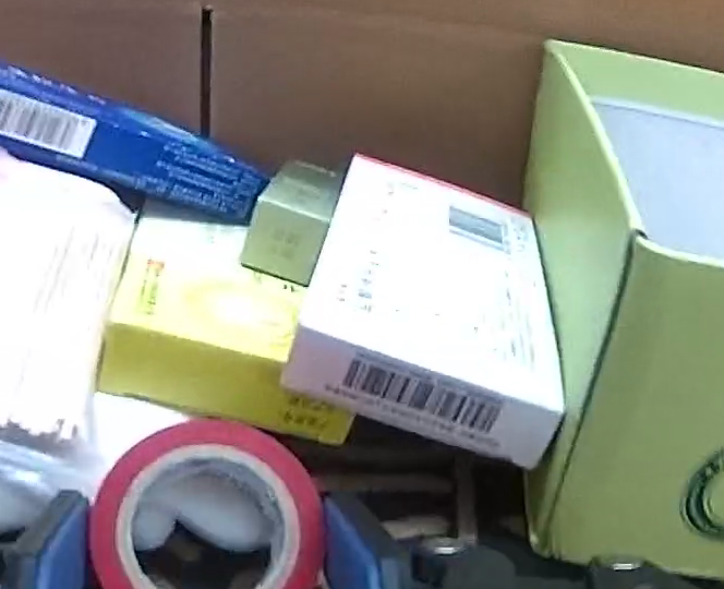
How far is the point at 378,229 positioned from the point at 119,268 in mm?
76

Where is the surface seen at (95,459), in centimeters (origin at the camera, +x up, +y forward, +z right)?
(-3.7, 17.2, -5.9)

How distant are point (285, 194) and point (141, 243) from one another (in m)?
0.05

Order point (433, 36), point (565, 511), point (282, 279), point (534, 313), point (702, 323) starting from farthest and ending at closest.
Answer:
point (433, 36)
point (282, 279)
point (534, 313)
point (565, 511)
point (702, 323)

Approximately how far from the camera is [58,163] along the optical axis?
0.749ft

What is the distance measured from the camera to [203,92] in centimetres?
30.5

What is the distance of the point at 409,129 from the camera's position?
1.005 feet

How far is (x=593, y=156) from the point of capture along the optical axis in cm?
19.6

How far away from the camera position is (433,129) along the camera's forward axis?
1.002 ft

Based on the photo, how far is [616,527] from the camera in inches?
7.18

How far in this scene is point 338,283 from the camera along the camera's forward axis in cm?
20.8

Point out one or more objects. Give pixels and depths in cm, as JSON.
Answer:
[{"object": "yellow box", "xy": [201, 328], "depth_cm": 20.2}, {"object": "white barcoded box", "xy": [430, 317], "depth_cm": 20.2}, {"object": "long blue carton", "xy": [92, 132], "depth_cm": 23.4}, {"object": "red tape roll", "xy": [208, 552], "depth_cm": 17.6}]

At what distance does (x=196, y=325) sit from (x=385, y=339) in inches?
1.95

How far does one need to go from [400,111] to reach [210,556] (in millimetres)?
188

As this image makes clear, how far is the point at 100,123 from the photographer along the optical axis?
23.6 centimetres

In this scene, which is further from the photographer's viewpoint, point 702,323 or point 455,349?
point 455,349

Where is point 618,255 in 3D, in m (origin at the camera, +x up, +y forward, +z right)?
(0.008, 0.159, 0.053)

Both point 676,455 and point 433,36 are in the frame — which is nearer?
point 676,455
